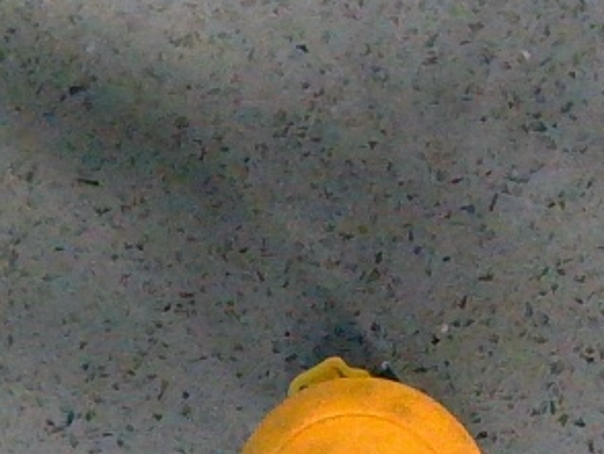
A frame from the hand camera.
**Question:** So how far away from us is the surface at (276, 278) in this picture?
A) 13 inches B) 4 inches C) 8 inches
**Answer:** C

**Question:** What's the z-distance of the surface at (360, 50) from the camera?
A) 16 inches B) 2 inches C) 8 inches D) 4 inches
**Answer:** C

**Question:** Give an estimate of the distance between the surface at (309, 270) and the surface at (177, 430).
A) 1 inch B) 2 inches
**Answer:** B

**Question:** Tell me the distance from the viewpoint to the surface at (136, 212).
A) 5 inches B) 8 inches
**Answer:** B

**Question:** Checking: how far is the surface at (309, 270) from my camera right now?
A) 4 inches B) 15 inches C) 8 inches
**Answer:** C

